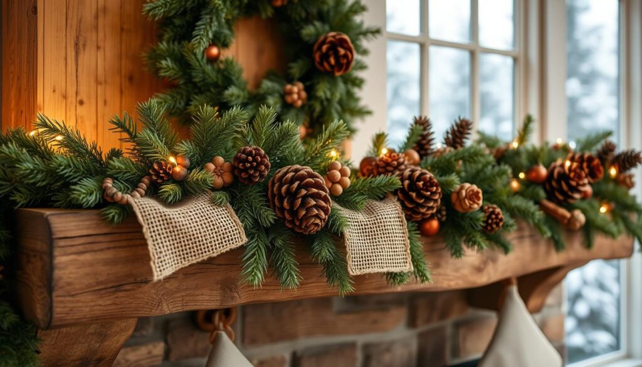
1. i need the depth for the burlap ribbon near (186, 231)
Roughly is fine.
84 cm.
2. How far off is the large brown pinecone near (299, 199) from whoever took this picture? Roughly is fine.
88 cm.
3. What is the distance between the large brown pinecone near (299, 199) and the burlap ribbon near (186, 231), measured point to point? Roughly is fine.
13 cm.
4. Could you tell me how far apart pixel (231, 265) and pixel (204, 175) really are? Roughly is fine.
11 cm.
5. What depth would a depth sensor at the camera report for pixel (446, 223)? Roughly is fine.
109 cm.
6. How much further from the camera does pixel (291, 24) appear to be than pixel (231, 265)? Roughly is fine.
27 cm.
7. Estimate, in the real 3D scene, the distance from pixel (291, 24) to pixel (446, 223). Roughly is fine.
38 cm.
